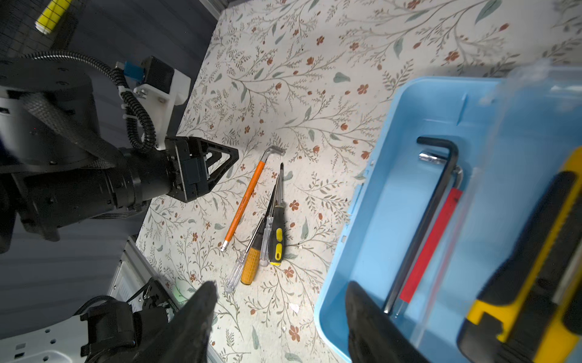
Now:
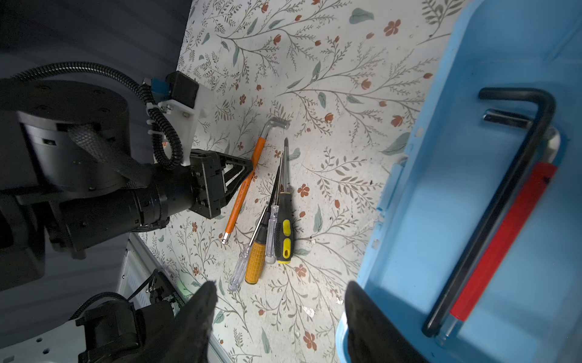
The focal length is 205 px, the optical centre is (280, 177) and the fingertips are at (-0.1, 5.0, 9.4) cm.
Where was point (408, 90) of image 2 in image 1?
[373, 133]
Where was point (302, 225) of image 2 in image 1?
[292, 234]
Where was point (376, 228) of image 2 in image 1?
[344, 228]
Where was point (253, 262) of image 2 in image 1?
[249, 265]
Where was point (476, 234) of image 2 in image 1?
[415, 238]
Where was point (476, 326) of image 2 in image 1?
[417, 306]
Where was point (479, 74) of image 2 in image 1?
[417, 127]
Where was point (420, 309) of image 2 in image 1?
[379, 296]
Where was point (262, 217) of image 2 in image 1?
[258, 227]
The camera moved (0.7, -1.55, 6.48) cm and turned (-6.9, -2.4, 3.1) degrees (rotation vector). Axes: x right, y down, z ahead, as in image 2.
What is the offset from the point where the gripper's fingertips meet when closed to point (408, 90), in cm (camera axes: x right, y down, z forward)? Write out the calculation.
Same point in image 1: (373, 133)
Lens distortion: small
Without the rotation = (373, 133) rotated by (6.9, 2.4, -3.1) degrees = (384, 100)
Disparity in x = 384 − 408 = -24 px
Pixels from centre = 384 − 280 = 104 px
Depth = (focal length × move right − pixels from centre × move ahead) / disparity = (205 × 0.7 − 104 × 6.48) / (-24) = (143.5 − 673.92) / (-24) = -530.42 / (-24) = 22.1 cm
Right of the camera ≈ 13.9 cm
Down from the camera ≈ -8.8 cm
From the fingertips = (right, down, depth) − fingertips = (13.9, -8.8, 22.1) − (-0.1, 5.0, 9.4) = (14.0, -13.8, 12.7) cm
Between the fingers? no
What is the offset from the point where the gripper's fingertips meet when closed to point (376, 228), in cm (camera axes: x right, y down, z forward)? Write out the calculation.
Same point in image 1: (344, 228)
Lens distortion: small
Without the rotation = (344, 228) rotated by (6.9, 2.4, -3.1) degrees = (354, 199)
Disparity in y = 199 − 228 = -29 px
Pixels from centre = 199 − 177 = 22 px
Depth = (focal length × move down − pixels from centre × move ahead) / disparity = (205 × (-1.55) − 22 × 6.48) / (-29) = (-317.75 − 142.56) / (-29) = -460.31 / (-29) = 15.9 cm
Right of the camera ≈ 7.4 cm
Down from the camera ≈ 3.8 cm
From the fingertips = (right, down, depth) − fingertips = (7.4, 3.8, 15.9) − (-0.1, 5.0, 9.4) = (7.5, -1.2, 6.5) cm
Between the fingers? no
